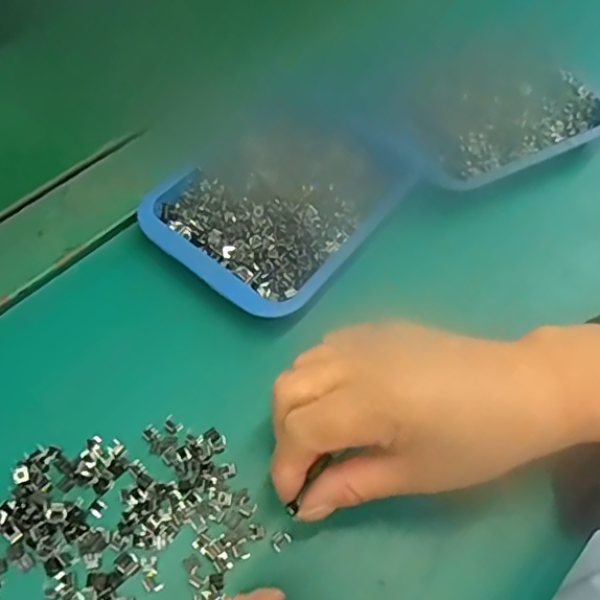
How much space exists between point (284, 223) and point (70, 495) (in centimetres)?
18.0

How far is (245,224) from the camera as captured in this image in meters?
0.339

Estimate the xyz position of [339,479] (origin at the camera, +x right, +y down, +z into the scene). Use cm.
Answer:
(1.7, 7.6, 25.2)

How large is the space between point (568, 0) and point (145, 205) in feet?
2.688

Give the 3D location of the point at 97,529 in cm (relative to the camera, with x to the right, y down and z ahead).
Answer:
(-9.4, 10.7, 27.5)

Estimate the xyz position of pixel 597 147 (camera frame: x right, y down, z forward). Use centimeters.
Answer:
(20.8, -10.6, 41.3)

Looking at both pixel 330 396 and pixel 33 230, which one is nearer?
pixel 330 396

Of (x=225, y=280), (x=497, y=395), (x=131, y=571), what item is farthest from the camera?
(x=225, y=280)

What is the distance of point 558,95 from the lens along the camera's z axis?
0.394 metres

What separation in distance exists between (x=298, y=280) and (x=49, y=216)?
157 mm

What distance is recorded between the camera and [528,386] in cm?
24.5

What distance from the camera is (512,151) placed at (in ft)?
1.241

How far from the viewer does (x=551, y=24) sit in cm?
94.4

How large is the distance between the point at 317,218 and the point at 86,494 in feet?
0.623

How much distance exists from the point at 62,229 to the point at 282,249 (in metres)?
0.135

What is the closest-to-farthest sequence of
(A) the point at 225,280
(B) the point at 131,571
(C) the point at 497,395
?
(C) the point at 497,395 → (B) the point at 131,571 → (A) the point at 225,280

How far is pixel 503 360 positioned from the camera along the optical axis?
25.7 centimetres

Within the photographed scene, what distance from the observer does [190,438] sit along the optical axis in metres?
0.299

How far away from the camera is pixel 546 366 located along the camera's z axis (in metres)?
0.253

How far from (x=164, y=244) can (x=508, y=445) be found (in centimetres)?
20.8

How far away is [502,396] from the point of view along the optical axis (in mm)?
239

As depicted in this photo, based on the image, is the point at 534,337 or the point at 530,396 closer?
the point at 530,396

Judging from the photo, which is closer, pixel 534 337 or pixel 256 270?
pixel 534 337
